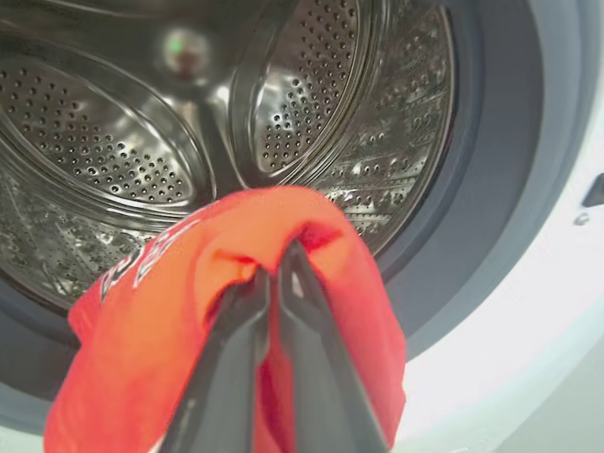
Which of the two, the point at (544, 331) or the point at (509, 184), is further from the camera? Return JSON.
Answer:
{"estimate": "point at (544, 331)"}
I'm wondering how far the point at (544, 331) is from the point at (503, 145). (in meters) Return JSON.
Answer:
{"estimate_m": 0.165}
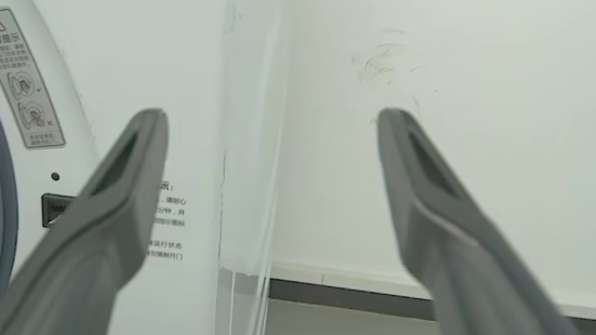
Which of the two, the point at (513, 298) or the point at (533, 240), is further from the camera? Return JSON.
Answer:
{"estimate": "point at (533, 240)"}
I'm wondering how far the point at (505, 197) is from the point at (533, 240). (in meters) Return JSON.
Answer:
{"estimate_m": 0.097}
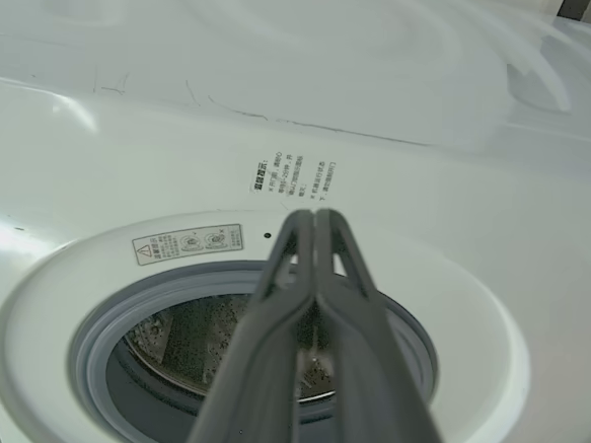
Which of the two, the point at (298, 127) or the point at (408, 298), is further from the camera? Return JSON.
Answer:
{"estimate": "point at (408, 298)"}
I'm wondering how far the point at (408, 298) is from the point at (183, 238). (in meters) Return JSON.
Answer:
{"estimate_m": 0.187}
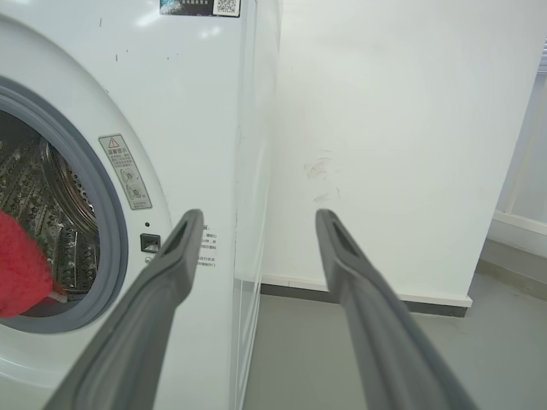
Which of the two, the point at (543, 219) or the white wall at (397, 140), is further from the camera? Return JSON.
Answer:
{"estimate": "point at (543, 219)"}
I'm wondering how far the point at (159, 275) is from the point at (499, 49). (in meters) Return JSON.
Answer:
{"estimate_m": 1.031}
